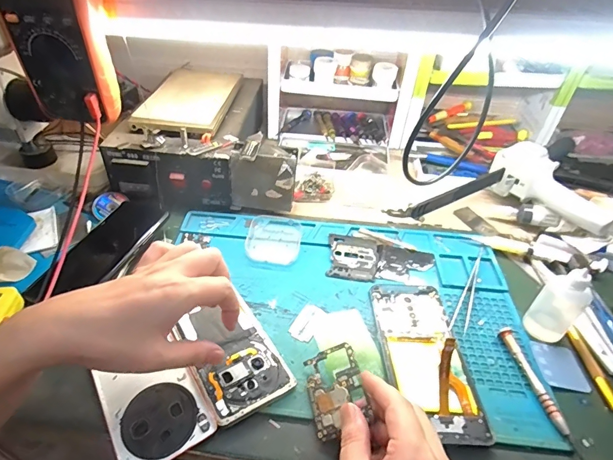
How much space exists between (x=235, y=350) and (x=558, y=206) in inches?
16.61

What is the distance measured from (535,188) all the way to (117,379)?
1.727 ft

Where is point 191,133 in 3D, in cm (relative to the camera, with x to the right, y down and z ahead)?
(-14.9, -12.3, 49.1)

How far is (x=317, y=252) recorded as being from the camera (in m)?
0.472

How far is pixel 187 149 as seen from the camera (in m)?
0.467

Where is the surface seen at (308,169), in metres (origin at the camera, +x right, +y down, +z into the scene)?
(0.001, -0.093, 0.605)

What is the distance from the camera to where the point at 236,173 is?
0.494 metres

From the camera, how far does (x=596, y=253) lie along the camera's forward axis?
479 millimetres

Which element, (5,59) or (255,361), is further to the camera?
(5,59)

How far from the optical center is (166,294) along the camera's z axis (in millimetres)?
274

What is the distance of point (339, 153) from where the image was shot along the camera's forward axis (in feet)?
2.141

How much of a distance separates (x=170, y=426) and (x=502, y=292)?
0.360 m

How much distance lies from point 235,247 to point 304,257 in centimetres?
8.5

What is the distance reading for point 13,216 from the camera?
44.9 centimetres

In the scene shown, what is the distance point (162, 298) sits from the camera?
0.890 ft

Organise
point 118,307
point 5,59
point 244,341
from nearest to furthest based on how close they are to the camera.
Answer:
point 118,307 → point 244,341 → point 5,59

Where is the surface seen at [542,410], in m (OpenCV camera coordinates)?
(0.195, 0.151, 0.351)

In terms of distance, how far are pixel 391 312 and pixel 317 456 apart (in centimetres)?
15.7

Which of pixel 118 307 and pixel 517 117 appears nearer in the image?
pixel 118 307

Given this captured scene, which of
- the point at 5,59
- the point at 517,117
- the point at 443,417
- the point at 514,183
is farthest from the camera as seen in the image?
the point at 517,117

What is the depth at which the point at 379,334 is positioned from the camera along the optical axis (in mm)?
391

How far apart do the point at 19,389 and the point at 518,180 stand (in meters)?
0.575

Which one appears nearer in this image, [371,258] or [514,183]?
[371,258]
